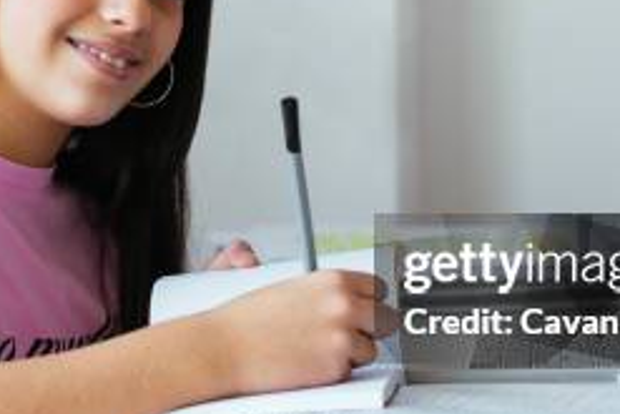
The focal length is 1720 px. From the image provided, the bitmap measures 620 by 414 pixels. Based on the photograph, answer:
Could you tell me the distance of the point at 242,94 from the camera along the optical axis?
210 centimetres

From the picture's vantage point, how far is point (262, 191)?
211cm

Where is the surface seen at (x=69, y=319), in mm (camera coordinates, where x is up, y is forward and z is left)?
(-83, 1264, 177)

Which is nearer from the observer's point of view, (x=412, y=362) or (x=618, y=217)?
(x=412, y=362)

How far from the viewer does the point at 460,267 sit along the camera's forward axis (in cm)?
153

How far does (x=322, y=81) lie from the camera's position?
6.87 ft

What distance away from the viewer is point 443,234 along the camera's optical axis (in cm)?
188

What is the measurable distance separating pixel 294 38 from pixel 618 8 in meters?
0.41

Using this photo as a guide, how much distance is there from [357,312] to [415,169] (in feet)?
4.06

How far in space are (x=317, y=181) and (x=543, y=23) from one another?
1.16ft

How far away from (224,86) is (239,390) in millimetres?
1192

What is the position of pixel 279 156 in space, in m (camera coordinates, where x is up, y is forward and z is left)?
(0.06, 2.10, 0.04)

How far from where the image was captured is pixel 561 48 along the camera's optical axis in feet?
7.06

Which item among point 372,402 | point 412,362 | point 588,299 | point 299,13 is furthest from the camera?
point 299,13

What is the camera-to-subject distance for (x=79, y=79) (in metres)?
1.19

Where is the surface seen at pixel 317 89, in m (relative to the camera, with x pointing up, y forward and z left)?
(0.14, 2.09, -0.01)

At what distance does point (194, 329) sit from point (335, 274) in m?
0.08

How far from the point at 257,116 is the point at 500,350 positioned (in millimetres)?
952

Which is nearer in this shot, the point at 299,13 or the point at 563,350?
the point at 563,350

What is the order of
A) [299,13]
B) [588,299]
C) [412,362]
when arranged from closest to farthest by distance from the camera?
[412,362], [588,299], [299,13]

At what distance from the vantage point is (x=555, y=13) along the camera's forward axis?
84.7 inches

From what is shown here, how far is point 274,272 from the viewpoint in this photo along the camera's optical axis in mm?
1143

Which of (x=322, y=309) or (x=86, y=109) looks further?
(x=86, y=109)
